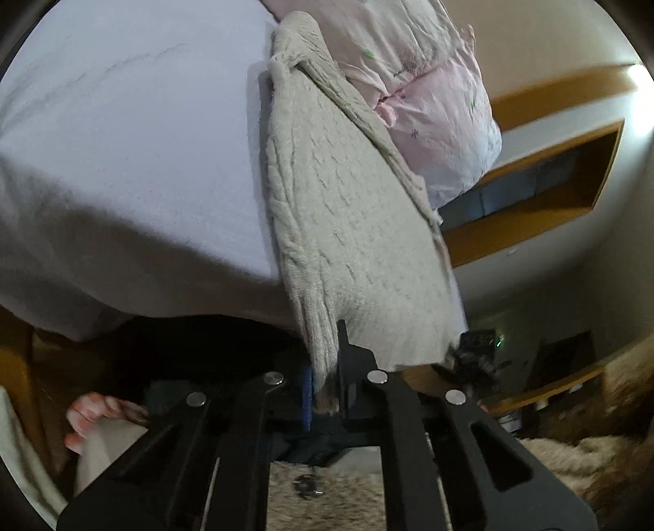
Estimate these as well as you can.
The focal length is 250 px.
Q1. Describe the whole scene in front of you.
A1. A bed with a pale sheet fills much of the view, with a beige cable-knit item lying on it and light patterned pillows near the top. A black gripper reaches in from the bottom edge. To the right are a wood-framed opening in a light wall and a dim area with dark objects, and the room appears tilted on its side.

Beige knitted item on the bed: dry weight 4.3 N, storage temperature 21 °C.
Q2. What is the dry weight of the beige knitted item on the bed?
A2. The dry weight of the beige knitted item is 4.3 N.

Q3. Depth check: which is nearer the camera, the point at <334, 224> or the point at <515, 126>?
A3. point at <334, 224>

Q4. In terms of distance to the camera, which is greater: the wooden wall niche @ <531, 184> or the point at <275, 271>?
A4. wooden wall niche @ <531, 184>

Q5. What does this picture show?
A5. It shows a black gripper beside a bed with a pale sheet, a beige cable-knit item and pillows in a bedroom-like space.

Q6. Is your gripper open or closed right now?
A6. My gripper looks open, with its two black fingers apart.

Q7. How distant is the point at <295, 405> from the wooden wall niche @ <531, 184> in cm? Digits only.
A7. 220.5

